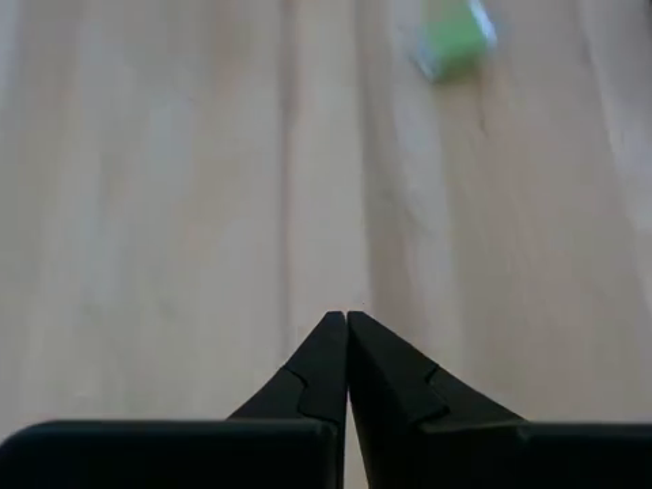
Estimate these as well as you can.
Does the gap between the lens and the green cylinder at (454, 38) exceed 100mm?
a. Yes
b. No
a.
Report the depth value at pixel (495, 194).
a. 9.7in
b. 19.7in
a.
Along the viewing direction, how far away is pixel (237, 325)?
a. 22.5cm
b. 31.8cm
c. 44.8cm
a.
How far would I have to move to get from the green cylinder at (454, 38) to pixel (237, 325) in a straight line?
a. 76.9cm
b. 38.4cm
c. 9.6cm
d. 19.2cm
d.
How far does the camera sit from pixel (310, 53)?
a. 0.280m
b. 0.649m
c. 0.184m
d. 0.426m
a.
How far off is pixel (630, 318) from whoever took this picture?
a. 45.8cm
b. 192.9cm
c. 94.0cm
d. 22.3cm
d.
